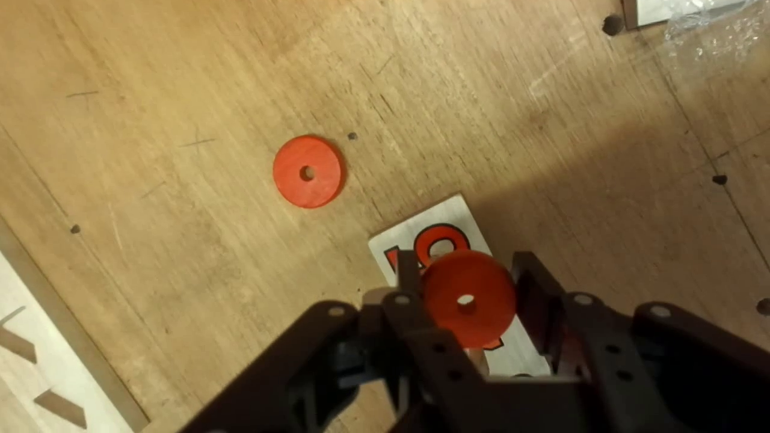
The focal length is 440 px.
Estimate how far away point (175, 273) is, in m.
0.25
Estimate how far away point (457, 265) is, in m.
0.16
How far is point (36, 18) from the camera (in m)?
0.23
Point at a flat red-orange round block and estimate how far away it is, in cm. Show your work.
Position in the image: (485, 288)
Endpoints: (432, 262), (508, 328)
Size in the image = sqrt((508 - 432)**2 + (328 - 262)**2) = 101 px
Real size ~ 3.6 cm
Distance = focal length * real size / size in the image = 440 * 3.6 / 101 = 15.7 cm
